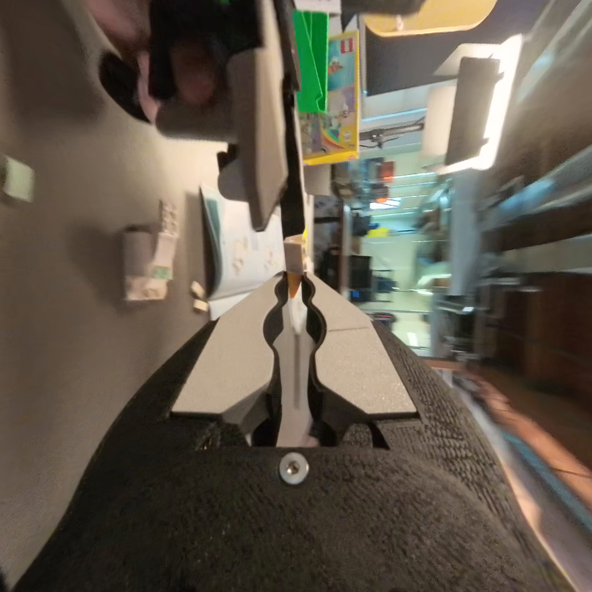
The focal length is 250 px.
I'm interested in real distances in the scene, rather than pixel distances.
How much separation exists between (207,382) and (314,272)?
330.7cm

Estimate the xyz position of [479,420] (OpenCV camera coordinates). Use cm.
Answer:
(274.8, 186.2, 371.7)

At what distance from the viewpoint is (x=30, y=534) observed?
13.0 cm

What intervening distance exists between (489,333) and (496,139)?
5.063 meters

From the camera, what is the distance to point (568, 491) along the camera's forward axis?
2.244 m

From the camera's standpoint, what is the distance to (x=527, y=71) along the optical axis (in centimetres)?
279.9

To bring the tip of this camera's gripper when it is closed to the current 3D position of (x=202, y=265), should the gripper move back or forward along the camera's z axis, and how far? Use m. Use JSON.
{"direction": "forward", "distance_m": 0.106}

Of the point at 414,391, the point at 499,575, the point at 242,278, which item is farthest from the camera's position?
the point at 242,278

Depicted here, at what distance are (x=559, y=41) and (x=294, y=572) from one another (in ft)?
14.134

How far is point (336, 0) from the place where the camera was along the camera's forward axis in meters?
0.148

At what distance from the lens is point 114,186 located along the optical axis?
0.556ft

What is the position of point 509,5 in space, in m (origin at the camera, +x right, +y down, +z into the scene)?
(1.168, -1.591, 1.361)

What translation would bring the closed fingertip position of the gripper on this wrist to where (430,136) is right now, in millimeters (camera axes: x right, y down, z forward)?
(397, -456, 577)

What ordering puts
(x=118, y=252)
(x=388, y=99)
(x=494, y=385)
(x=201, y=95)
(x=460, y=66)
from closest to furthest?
(x=201, y=95)
(x=118, y=252)
(x=460, y=66)
(x=494, y=385)
(x=388, y=99)

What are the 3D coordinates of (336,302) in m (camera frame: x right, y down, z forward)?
(0.017, 0.003, 0.106)

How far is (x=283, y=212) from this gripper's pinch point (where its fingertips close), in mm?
41

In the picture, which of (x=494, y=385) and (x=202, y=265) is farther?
(x=494, y=385)

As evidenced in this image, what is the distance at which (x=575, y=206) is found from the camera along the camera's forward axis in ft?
9.488

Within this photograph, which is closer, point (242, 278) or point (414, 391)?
point (414, 391)

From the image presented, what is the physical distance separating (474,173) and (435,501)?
5931 millimetres

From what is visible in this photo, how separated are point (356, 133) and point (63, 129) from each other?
0.448 m

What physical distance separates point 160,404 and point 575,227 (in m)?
4.442

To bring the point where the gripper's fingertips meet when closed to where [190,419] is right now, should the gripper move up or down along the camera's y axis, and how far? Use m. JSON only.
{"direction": "down", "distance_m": 0.045}

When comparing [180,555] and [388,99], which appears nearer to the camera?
[180,555]

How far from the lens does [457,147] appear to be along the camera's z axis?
20.39 inches

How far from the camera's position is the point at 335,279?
10.350 ft

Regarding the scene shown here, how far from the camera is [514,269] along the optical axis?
3396mm
